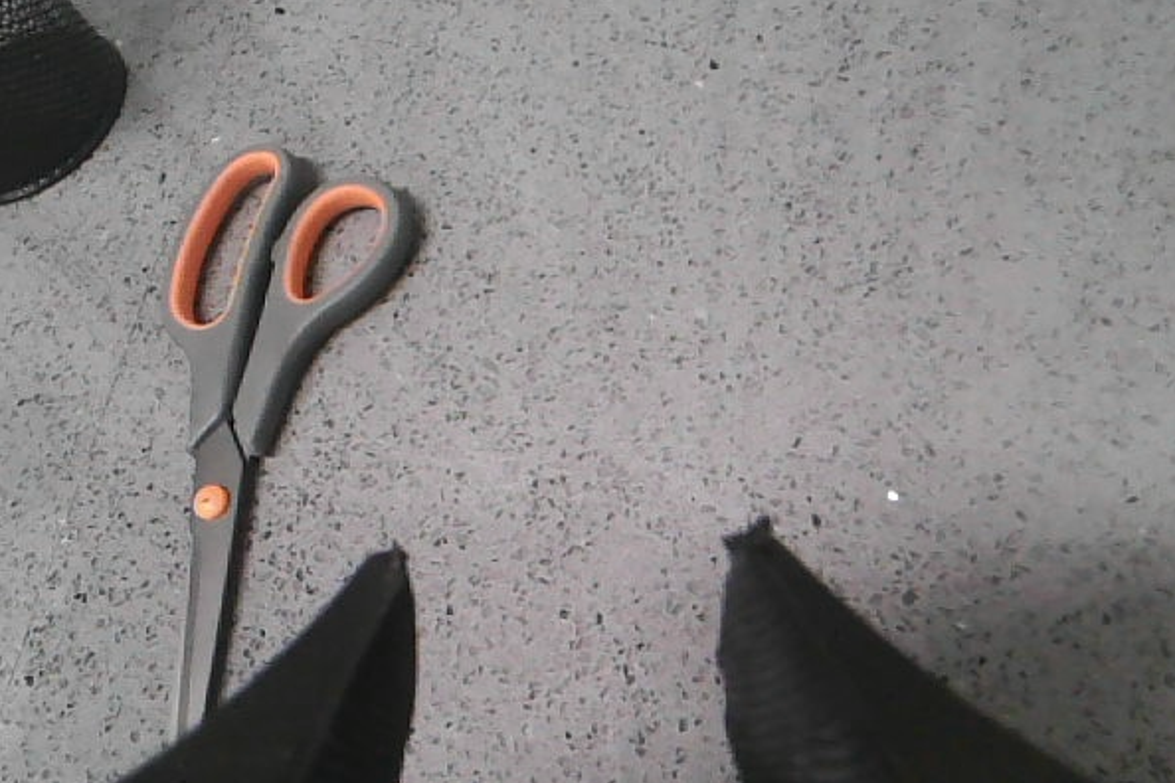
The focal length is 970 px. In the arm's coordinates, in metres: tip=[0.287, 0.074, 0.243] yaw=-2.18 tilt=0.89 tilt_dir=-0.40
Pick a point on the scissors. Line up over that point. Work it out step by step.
Scissors: at (252, 352)
Spot straight below the gripper: (717, 744)
Error right in the image ~ -0.126 m
Error up in the image ~ 0.114 m
Image right, in the arm's axes = (cos(yaw), sin(yaw)) = (cos(-2.18), sin(-2.18)) = (-0.572, -0.820)
Image up, in the arm's axes = (-sin(yaw), cos(yaw)) = (0.820, -0.572)
Move = error right * image right + error up * image up = -0.126 * (-0.572, -0.820) + 0.114 * (0.820, -0.572) = (0.166, 0.038) m
Goal = tip + move = (0.287, 0.074) + (0.166, 0.038) = (0.453, 0.112) m
Length of the move = sqrt(0.166**2 + 0.038**2) = 0.170 m
Lined up before the move (within 0.02 m)? 0.170 >= 0.02, so no
